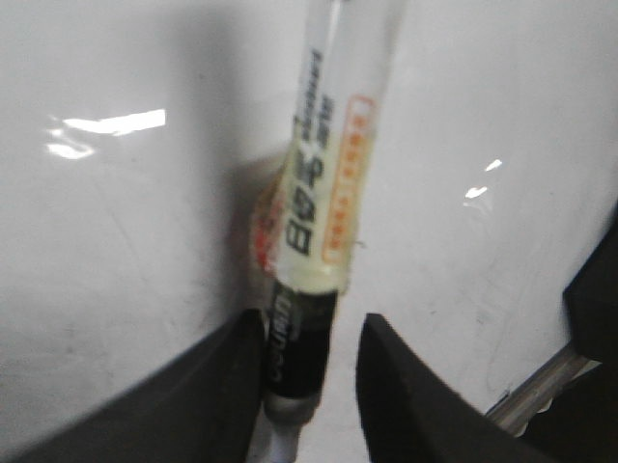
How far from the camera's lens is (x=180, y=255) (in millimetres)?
122

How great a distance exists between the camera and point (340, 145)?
0.090 meters

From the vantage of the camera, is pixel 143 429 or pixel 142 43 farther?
pixel 142 43

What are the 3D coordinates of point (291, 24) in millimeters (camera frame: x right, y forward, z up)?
(-5, 125, 49)

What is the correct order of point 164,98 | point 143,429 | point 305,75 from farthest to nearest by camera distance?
point 164,98, point 305,75, point 143,429

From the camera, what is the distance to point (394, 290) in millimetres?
182

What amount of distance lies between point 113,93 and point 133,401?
2.48 inches

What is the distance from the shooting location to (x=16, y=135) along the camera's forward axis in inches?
3.75

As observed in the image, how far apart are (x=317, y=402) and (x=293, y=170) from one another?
53 millimetres

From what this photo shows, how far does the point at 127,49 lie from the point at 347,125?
0.170 feet

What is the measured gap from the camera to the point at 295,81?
0.131 metres

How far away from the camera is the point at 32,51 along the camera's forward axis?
93mm

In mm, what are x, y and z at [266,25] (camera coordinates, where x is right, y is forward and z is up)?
(-11, 121, 47)

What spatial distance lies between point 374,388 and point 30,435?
0.264 feet

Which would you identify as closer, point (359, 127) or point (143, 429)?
point (143, 429)

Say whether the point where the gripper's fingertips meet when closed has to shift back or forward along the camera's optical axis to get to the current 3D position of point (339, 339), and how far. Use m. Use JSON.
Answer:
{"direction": "forward", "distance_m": 0.054}

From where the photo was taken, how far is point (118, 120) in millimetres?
105

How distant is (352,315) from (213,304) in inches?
2.31

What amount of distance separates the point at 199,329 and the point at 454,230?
0.376ft

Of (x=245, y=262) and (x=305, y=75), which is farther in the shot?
(x=245, y=262)

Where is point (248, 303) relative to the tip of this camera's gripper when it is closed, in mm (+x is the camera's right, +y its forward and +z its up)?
(-17, 22, 6)

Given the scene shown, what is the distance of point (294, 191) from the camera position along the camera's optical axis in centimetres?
9.3

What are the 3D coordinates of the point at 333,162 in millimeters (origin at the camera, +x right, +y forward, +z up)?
(5, 90, 9)

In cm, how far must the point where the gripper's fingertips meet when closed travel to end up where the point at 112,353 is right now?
4.8

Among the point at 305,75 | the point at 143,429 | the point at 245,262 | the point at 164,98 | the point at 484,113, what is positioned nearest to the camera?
the point at 143,429

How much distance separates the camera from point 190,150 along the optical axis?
11.7cm

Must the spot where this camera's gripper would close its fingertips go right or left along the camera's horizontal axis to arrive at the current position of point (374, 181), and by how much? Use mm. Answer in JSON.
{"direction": "right", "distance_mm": 22}
